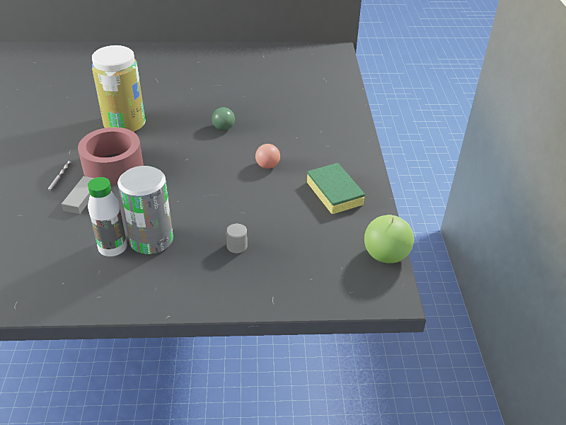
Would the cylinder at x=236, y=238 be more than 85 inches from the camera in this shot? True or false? False.
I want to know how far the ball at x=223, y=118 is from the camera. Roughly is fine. About 46 inches.
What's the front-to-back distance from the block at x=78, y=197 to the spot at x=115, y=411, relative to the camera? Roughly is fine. About 17 inches.
